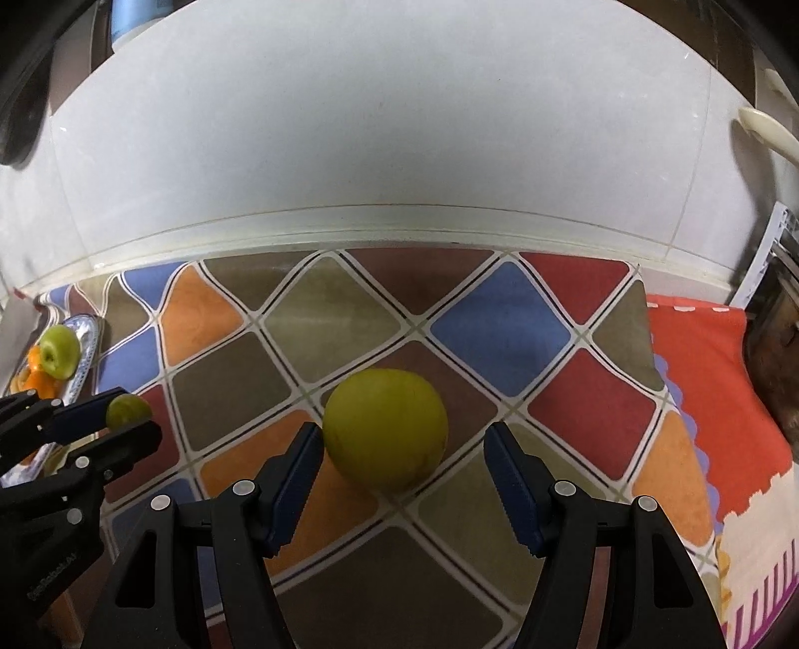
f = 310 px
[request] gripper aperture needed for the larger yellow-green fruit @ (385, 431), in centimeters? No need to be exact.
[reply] 5
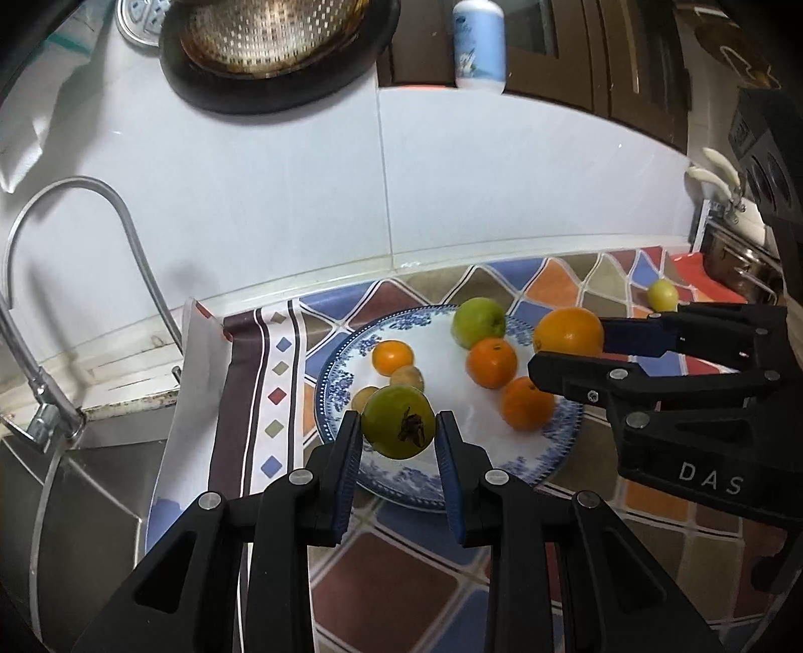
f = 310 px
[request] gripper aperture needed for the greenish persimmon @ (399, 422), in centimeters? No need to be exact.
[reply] 3
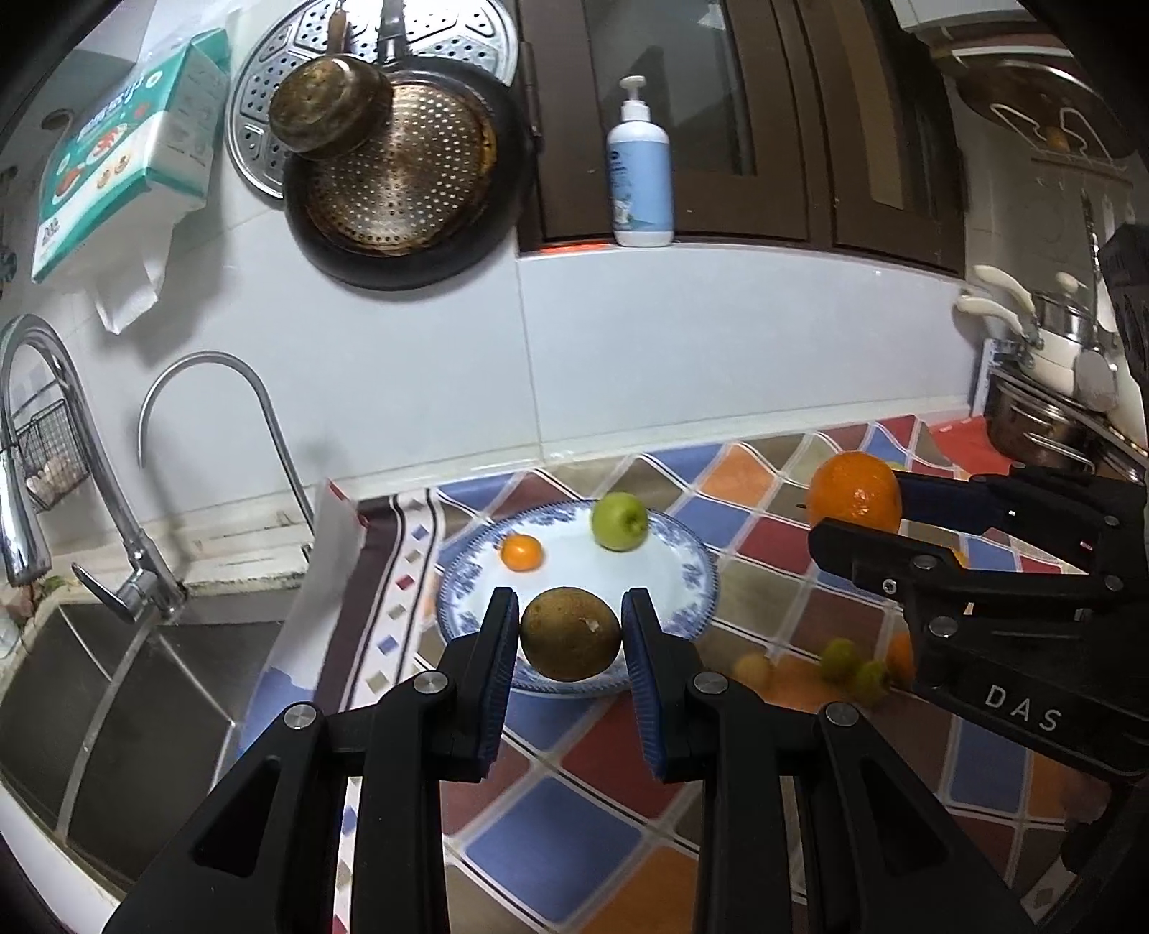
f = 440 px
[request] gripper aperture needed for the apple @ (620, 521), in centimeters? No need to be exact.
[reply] 5
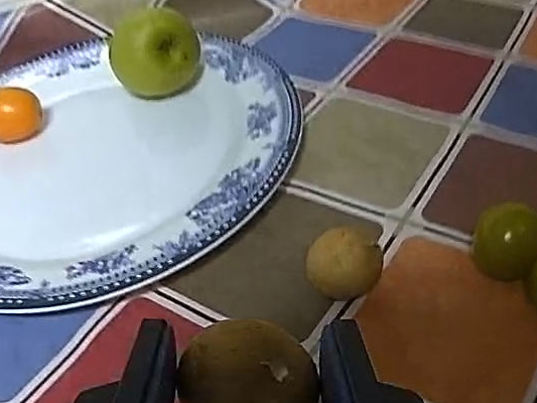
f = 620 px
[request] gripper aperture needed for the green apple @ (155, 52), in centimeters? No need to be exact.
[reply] 5
